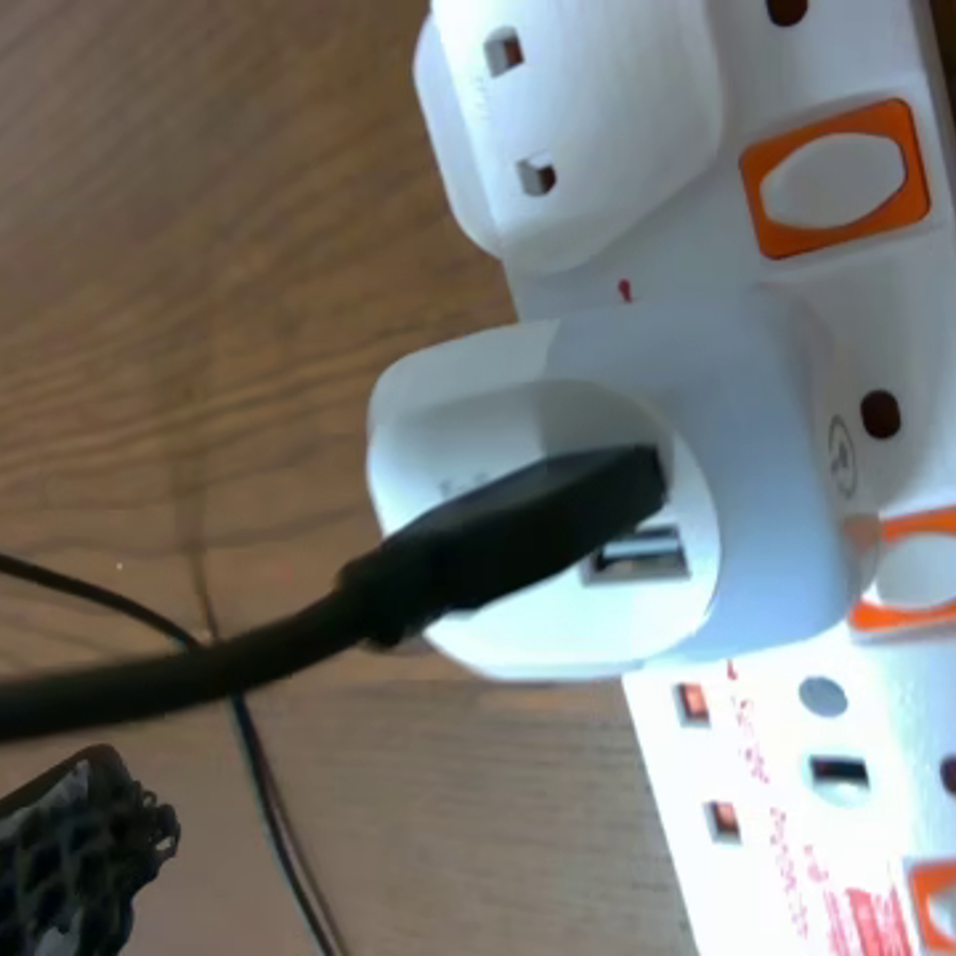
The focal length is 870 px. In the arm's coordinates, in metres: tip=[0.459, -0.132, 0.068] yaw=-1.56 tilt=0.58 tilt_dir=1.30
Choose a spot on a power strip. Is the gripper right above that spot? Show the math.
Power strip: pixel (821, 742)
Going straight down, the gripper lands at: (761, 571)
Error right in the image: about 0.019 m
Error up in the image: about -0.015 m
Image right, in the arm's axes = (cos(yaw), sin(yaw)) = (cos(-1.56), sin(-1.56)) = (0.011, -1.000)
Image up, in the arm's axes = (-sin(yaw), cos(yaw)) = (1.000, 0.011)
Move = error right * image right + error up * image up = 0.019 * (0.011, -1.000) + (-0.015) * (1.000, 0.011) = (-0.015, -0.019) m
Target = tip + move = (0.459, -0.132) + (-0.015, -0.019) = (0.444, -0.151) m
Distance to move = sqrt((-0.015)^2 + (-0.019)^2) = 0.024 m
Lined up (within 0.02 m)? 0.024 >= 0.02, so no
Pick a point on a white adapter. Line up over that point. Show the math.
White adapter: pixel (551, 195)
Going straight down, the gripper lands at: (761, 571)
Error right in the image: about -0.026 m
Error up in the image: about 0.064 m
Image right, in the arm's axes = (cos(yaw), sin(yaw)) = (cos(-1.56), sin(-1.56)) = (0.011, -1.000)
Image up, in the arm's axes = (-sin(yaw), cos(yaw)) = (1.000, 0.011)
Move = error right * image right + error up * image up = -0.026 * (0.011, -1.000) + 0.064 * (1.000, 0.011) = (0.064, 0.027) m
Target = tip + move = (0.459, -0.132) + (0.064, 0.027) = (0.523, -0.105) m
Distance to move = sqrt(0.064^2 + 0.027^2) = 0.069 m
Already lined up (within 0.02 m)? 0.069 >= 0.02, so no
